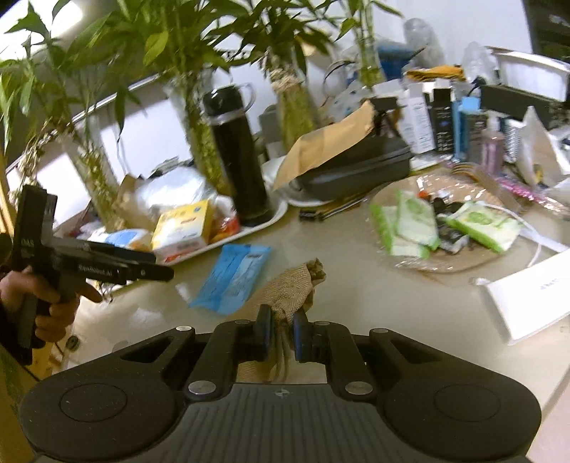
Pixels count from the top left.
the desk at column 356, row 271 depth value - 13.1 in
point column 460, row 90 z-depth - 19.5 in
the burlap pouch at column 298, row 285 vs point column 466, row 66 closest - The burlap pouch at column 298, row 285
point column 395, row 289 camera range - 11.5 in
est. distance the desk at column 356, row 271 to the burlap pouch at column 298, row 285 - 8.3 in
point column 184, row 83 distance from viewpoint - 16.4 in
